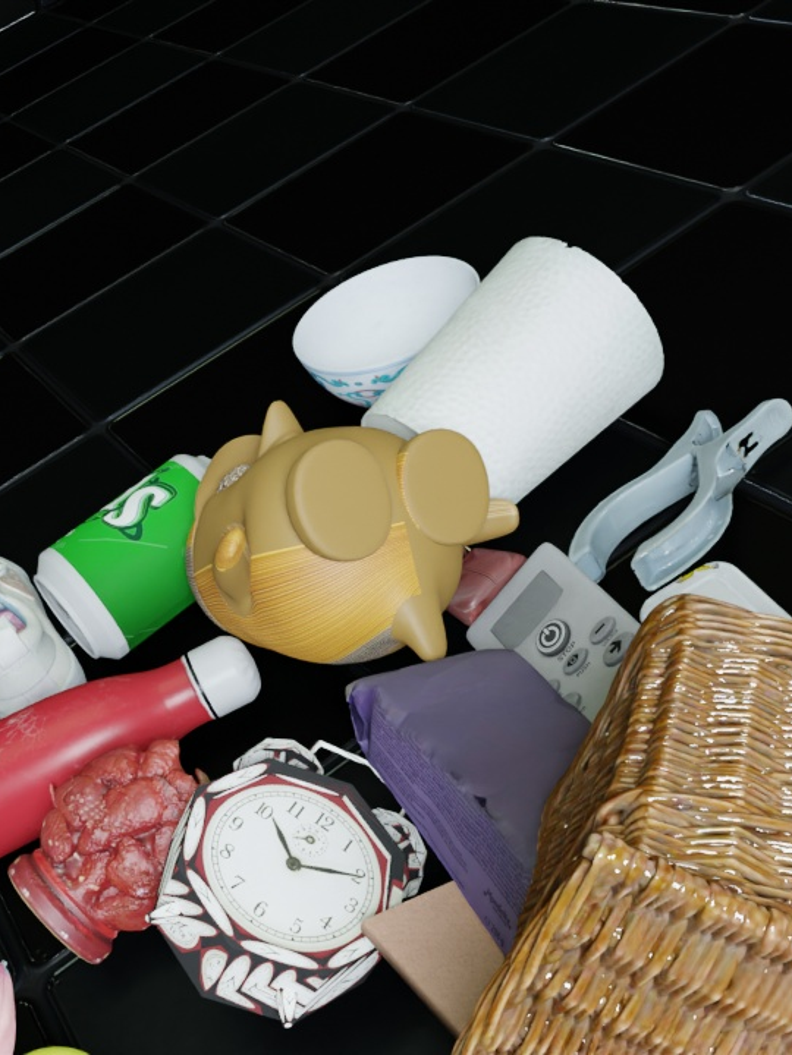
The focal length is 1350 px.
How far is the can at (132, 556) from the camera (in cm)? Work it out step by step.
Edges: (36, 587), (209, 459)
Real span: about 14.5 cm
Span in the image = sqrt((209 - 36)^2 + (587 - 459)^2) = 215 px
Distance from the camera = focal length * real span / span in the image = 1350 * 14.5 / 215 = 91.0 cm
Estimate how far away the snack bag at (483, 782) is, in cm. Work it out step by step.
Edges: (348, 687), (517, 927)
Real span: about 13.9 cm
Span in the image = sqrt((517 - 348)^2 + (927 - 687)^2) = 294 px
Distance from the camera = focal length * real span / span in the image = 1350 * 13.9 / 294 = 63.8 cm
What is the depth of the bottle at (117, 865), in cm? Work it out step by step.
Edges: (174, 739), (58, 939)
Real span: about 12.4 cm
Span in the image = sqrt((174 - 58)^2 + (939 - 739)^2) = 231 px
Distance from the camera = focal length * real span / span in the image = 1350 * 12.4 / 231 = 72.5 cm
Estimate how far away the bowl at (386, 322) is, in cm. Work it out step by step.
Edges: (456, 258), (331, 394)
Real span: about 13.8 cm
Span in the image = sqrt((456 - 331)^2 + (394 - 258)^2) = 185 px
Distance from the camera = focal length * real span / span in the image = 1350 * 13.8 / 185 = 100.7 cm
